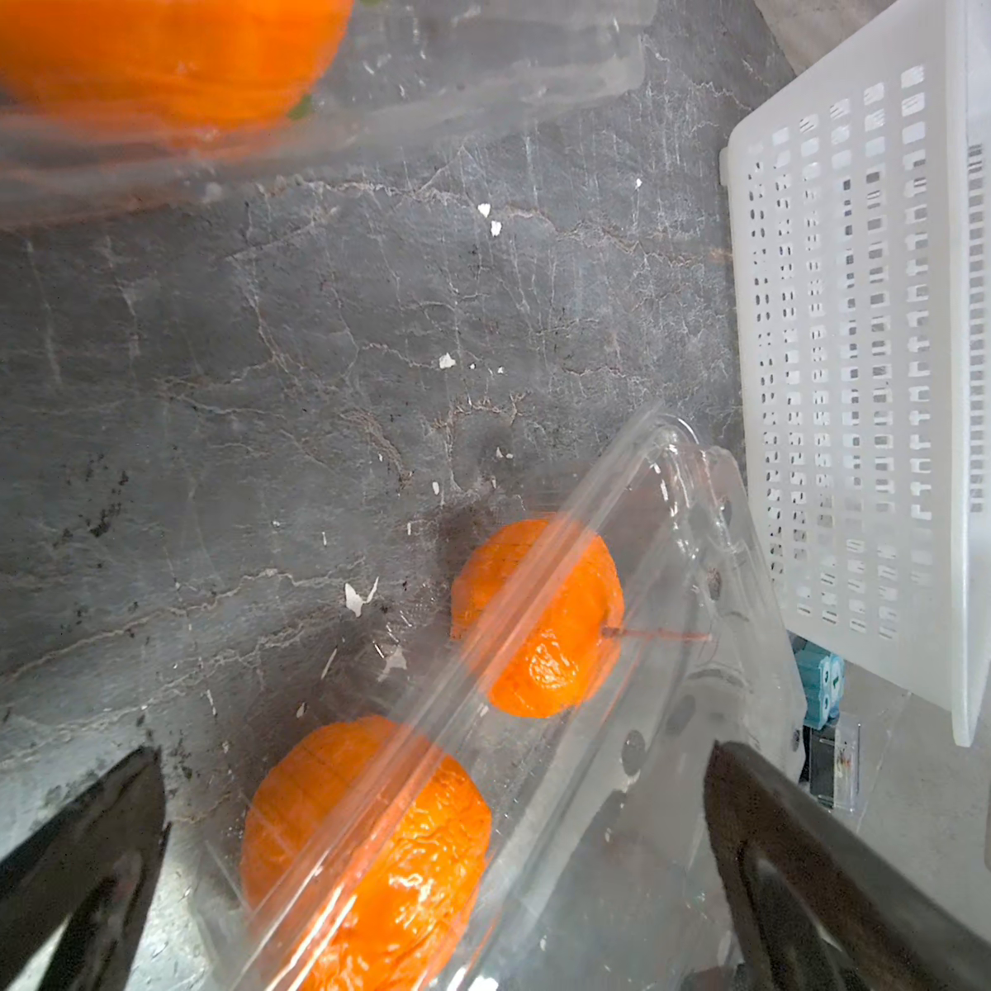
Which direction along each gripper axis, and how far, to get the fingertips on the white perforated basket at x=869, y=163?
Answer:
Right: 7.6 in; up: 3.6 in; forward: 8.6 in.
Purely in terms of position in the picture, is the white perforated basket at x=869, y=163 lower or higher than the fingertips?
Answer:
Higher.
